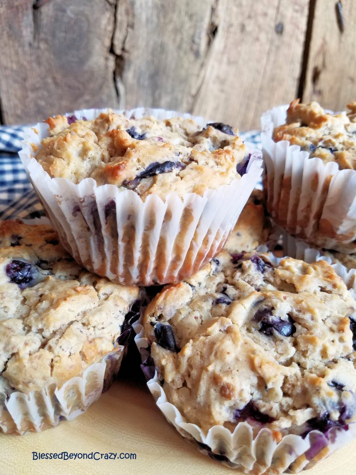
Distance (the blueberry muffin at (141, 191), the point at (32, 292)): 45 mm
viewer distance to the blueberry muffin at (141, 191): 177 mm
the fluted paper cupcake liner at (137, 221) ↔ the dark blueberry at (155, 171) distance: 15 mm
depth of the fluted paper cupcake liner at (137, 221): 180 mm
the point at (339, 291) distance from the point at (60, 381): 87 mm
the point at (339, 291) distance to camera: 190 mm
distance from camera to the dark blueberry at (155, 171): 179 mm
